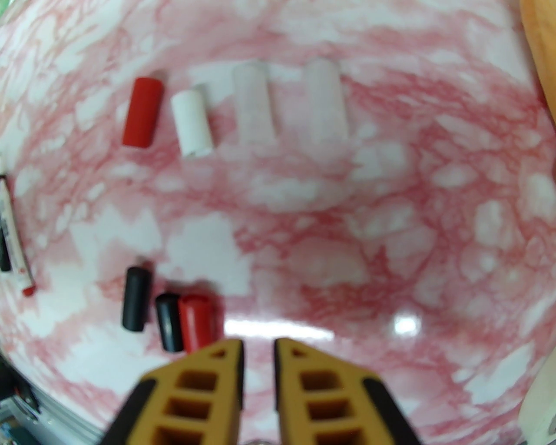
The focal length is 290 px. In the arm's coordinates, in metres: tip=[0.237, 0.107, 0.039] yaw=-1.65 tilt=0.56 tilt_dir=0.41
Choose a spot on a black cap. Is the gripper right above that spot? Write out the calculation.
Black cap: at (140, 278)
Spot straight below the gripper: (291, 314)
Offset right in the image ~ -0.079 m
Offset up in the image ~ 0.013 m
Image right, in the arm's axes = (cos(yaw), sin(yaw)) = (cos(-1.65), sin(-1.65)) = (-0.079, -0.997)
Image up, in the arm's axes = (-sin(yaw), cos(yaw)) = (0.997, -0.079)
Move = offset right * image right + offset up * image up = -0.079 * (-0.079, -0.997) + 0.013 * (0.997, -0.079) = (0.019, 0.078) m
Target = tip + move = (0.237, 0.107) + (0.019, 0.078) = (0.256, 0.185) m
Length of the move = sqrt(0.019**2 + 0.078**2) = 0.080 m
Lined up (within 0.02 m)? 0.080 >= 0.02, so no
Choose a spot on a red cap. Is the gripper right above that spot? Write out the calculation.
Red cap: at (197, 313)
Spot straight below the gripper: (291, 314)
Offset right in the image ~ -0.042 m
Offset up in the image ~ 0.001 m
Image right, in the arm's axes = (cos(yaw), sin(yaw)) = (cos(-1.65), sin(-1.65)) = (-0.079, -0.997)
Image up, in the arm's axes = (-sin(yaw), cos(yaw)) = (0.997, -0.079)
Move = offset right * image right + offset up * image up = -0.042 * (-0.079, -0.997) + 0.001 * (0.997, -0.079) = (0.004, 0.042) m
Target = tip + move = (0.237, 0.107) + (0.004, 0.042) = (0.241, 0.149) m
Length of the move = sqrt(0.004**2 + 0.042**2) = 0.042 m
Lined up (within 0.02 m)? 0.042 >= 0.02, so no
